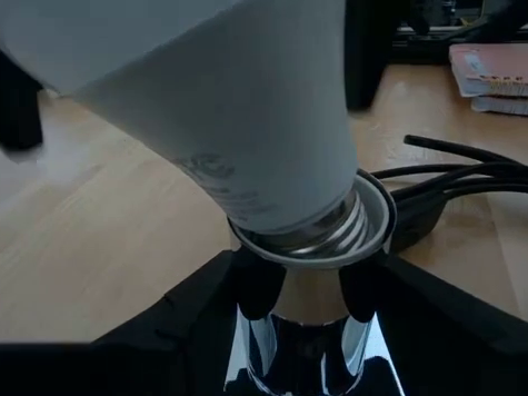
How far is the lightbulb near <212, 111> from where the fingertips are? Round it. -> About 0.07 meters.
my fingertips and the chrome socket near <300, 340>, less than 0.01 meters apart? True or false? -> False.
